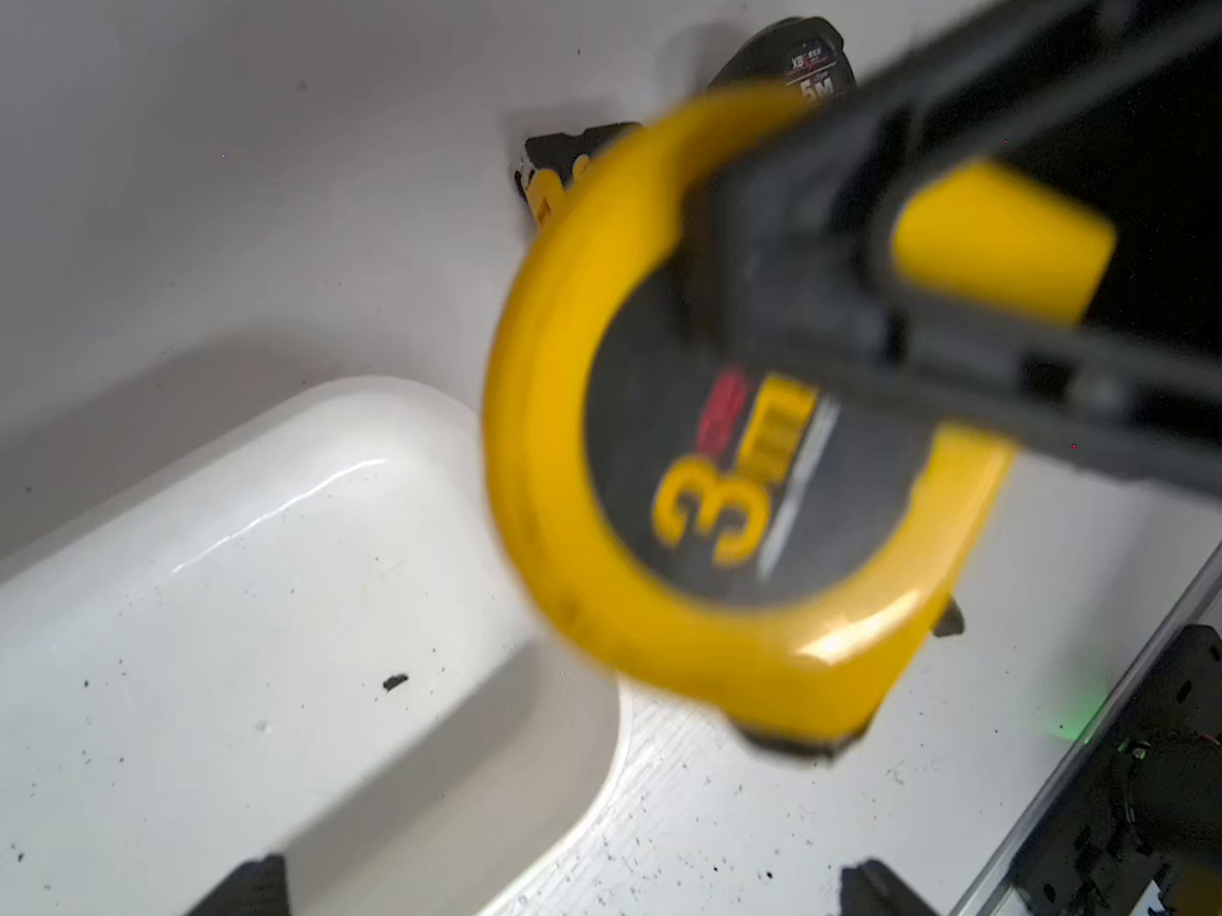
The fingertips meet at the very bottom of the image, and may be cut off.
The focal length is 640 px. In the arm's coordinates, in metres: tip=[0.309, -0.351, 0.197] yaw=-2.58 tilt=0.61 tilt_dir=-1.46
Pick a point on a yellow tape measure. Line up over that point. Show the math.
Yellow tape measure: pixel (729, 518)
Where the gripper would land: (436, 687)
Error right in the picture ≈ 0.007 m
Error up in the picture ≈ 0.049 m
Picture right, in the arm's axes = (cos(yaw), sin(yaw)) = (cos(-2.58), sin(-2.58)) = (-0.846, -0.533)
Picture up, in the arm's axes = (-sin(yaw), cos(yaw)) = (0.533, -0.846)
Move = error right * picture right + error up * picture up = 0.007 * (-0.846, -0.533) + 0.049 * (0.533, -0.846) = (0.020, -0.045) m
Goal = tip + move = (0.309, -0.351) + (0.020, -0.045) = (0.329, -0.396) m
Length of the move = sqrt(0.020^2 + (-0.045)^2) = 0.049 m
Already lined up (within 0.02 m)? 0.049 >= 0.02, so no
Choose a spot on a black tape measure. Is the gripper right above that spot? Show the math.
Black tape measure: pixel (798, 53)
Where the gripper would land: (436, 687)
Error right in the picture ≈ 0.151 m
Error up in the picture ≈ 0.259 m
Picture right, in the arm's axes = (cos(yaw), sin(yaw)) = (cos(-2.58), sin(-2.58)) = (-0.846, -0.533)
Picture up, in the arm's axes = (-sin(yaw), cos(yaw)) = (0.533, -0.846)
Move = error right * picture right + error up * picture up = 0.151 * (-0.846, -0.533) + 0.259 * (0.533, -0.846) = (0.010, -0.300) m
Goal = tip + move = (0.309, -0.351) + (0.010, -0.300) = (0.319, -0.651) m
Length of the move = sqrt(0.010^2 + (-0.300)^2) = 0.300 m
Lined up (within 0.02 m)? 0.300 >= 0.02, so no
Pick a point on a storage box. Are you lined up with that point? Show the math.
Storage box: pixel (352, 401)
Where the gripper would land: (436, 687)
Error right in the picture ≈ -0.034 m
Error up in the picture ≈ 0.097 m
Picture right, in the arm's axes = (cos(yaw), sin(yaw)) = (cos(-2.58), sin(-2.58)) = (-0.846, -0.533)
Picture up, in the arm's axes = (-sin(yaw), cos(yaw)) = (0.533, -0.846)
Move = error right * picture right + error up * picture up = -0.034 * (-0.846, -0.533) + 0.097 * (0.533, -0.846) = (0.080, -0.064) m
Goal = tip + move = (0.309, -0.351) + (0.080, -0.064) = (0.389, -0.415) m
Length of the move = sqrt(0.080^2 + (-0.064)^2) = 0.102 m
Lined up (within 0.02 m)? 0.102 >= 0.02, so no
